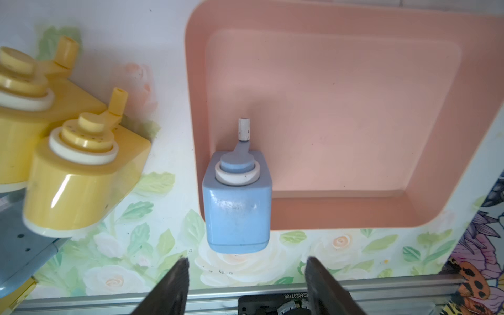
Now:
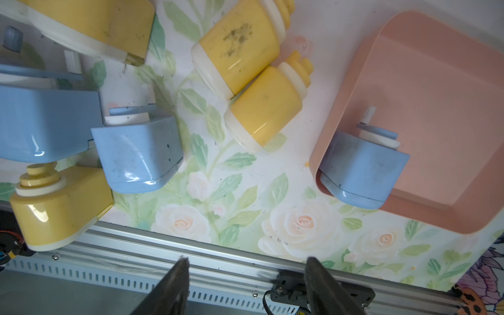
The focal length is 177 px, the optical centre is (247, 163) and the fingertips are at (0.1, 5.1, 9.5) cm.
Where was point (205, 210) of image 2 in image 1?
[129, 264]
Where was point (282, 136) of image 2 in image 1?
[168, 174]
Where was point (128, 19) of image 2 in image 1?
out of view
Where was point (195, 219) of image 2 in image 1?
[124, 275]
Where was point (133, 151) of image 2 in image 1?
out of view
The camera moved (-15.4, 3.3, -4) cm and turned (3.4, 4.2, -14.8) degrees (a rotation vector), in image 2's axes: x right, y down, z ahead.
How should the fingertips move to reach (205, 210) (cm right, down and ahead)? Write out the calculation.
In image 1: (129, 264)
Lens distortion: small
With the camera's turn undone = (129, 264) rotated by (-3.4, -4.2, 14.8) degrees = (79, 246)
Shift in x = 79 − 205 = -126 px
Pixels from centre = 79 − 247 = -168 px
Depth = (focal length × move right − pixels from centre × move ahead) ÷ shift = (177 × (-15.4) − (-168) × (-4)) ÷ (-126) = (-2725.8 − 672) ÷ (-126) = -3397.8 ÷ (-126) = 27.0 cm
Right of the camera ≈ -6.5 cm
Down from the camera ≈ 6.6 cm
Offset = (right, down, depth) − fingertips = (-6.5, 6.6, 27.0) − (0.1, 5.1, 9.5) = (-6.6, 1.5, 17.5) cm
Would closing now pinch that exact spot? no
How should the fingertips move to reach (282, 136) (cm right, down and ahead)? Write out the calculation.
In image 1: (168, 174)
Lens distortion: small
With the camera's turn undone = (168, 174) rotated by (-3.4, -4.2, 14.8) degrees = (150, 162)
Shift in x = 150 − 282 = -132 px
Pixels from centre = 150 − 247 = -97 px
Depth = (focal length × move right − pixels from centre × move ahead) ÷ shift = (177 × (-15.4) − (-97) × (-4)) ÷ (-132) = (-2725.8 − 388) ÷ (-132) = -3113.8 ÷ (-132) = 23.6 cm
Right of the camera ≈ 4.7 cm
Down from the camera ≈ -3.4 cm
Offset = (right, down, depth) − fingertips = (4.7, -3.4, 23.6) − (0.1, 5.1, 9.5) = (4.6, -8.5, 14.1) cm
Would closing now pinch that exact spot? no
